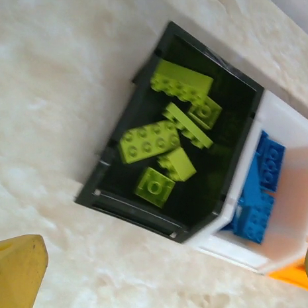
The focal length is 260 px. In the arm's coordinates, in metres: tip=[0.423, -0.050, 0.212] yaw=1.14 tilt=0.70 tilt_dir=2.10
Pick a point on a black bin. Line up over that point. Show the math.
Black bin: pixel (132, 209)
Spot straight below the gripper: (98, 207)
Offset right in the image ~ 0.031 m
Offset up in the image ~ -0.002 m
Image right, in the arm's axes = (cos(yaw), sin(yaw)) = (cos(1.14), sin(1.14)) = (0.418, 0.909)
Image up, in the arm's axes = (-sin(yaw), cos(yaw)) = (-0.909, 0.418)
Move = offset right * image right + offset up * image up = 0.031 * (0.418, 0.909) + (-0.002) * (-0.909, 0.418) = (0.015, 0.027) m
New position = tip + move = (0.423, -0.050) + (0.015, 0.027) = (0.438, -0.023) m
Distance to move = sqrt(0.015**2 + 0.027**2) = 0.031 m
Lined up to begin with (within 0.02 m)? 0.031 >= 0.02, so no
